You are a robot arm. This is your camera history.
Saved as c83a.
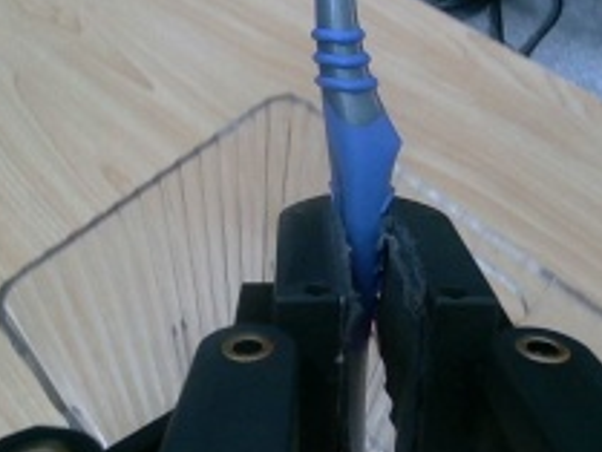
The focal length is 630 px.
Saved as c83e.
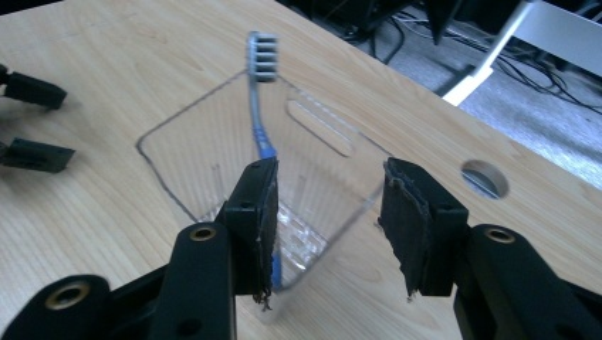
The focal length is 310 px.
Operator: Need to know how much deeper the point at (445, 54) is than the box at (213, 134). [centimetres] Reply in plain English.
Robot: It's 141.1 centimeters deeper.
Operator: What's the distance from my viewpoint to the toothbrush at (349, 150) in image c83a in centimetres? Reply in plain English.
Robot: Around 9.6 centimeters.
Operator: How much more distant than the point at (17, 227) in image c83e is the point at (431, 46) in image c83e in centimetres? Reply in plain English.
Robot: 141.6 centimeters.
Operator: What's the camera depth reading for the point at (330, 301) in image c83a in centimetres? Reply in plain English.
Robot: Roughly 7.7 centimeters from the viewpoint.
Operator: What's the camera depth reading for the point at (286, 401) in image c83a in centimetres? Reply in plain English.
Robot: The depth is 6.3 centimeters.
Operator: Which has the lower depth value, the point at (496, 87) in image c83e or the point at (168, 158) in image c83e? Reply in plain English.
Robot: The point at (168, 158) in image c83e is in front.
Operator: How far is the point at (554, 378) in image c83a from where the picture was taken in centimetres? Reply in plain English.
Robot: Estimated at 6.6 centimeters.
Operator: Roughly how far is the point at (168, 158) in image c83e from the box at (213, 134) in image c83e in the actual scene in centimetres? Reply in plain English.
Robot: About 3.3 centimeters.
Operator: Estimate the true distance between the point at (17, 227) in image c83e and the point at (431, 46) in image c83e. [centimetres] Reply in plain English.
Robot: Looks like 182.6 centimeters.
